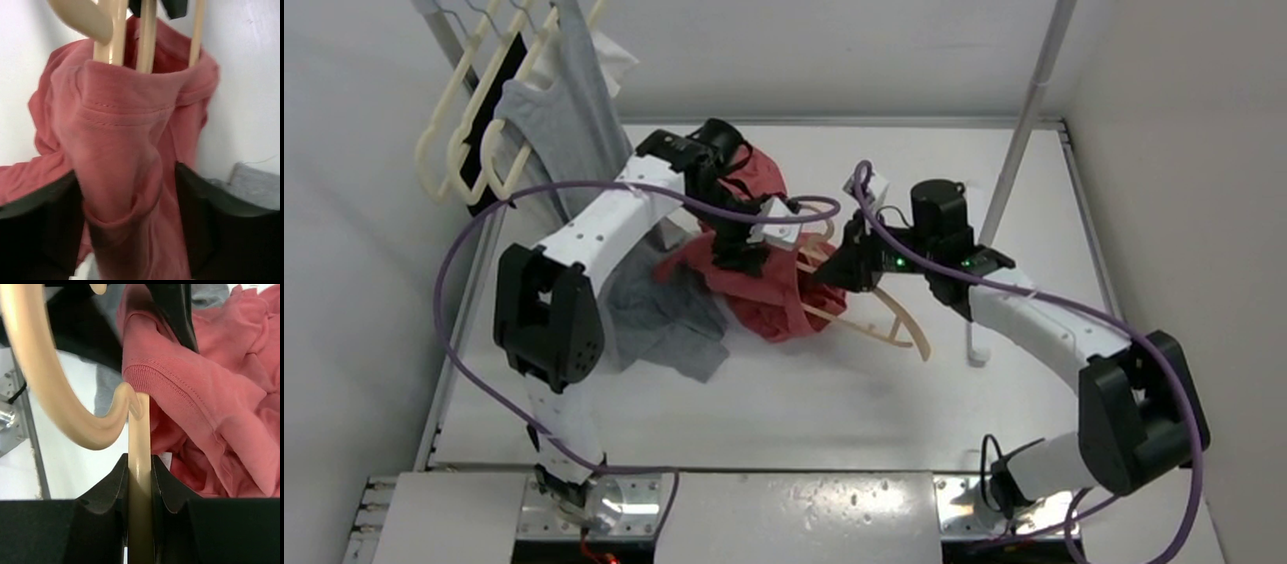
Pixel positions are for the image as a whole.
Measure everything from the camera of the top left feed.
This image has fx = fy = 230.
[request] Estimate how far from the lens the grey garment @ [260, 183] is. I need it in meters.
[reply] Somewhere near 0.27m.
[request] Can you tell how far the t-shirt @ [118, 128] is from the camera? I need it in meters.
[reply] I'd estimate 0.09m.
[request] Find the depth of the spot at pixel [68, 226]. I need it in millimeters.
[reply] 106mm, roughly.
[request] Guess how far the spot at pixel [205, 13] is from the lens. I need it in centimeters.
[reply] 26cm from the camera.
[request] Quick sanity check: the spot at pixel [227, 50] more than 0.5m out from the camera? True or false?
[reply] false
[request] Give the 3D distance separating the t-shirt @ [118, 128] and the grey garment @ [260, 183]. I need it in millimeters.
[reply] Approximately 245mm.
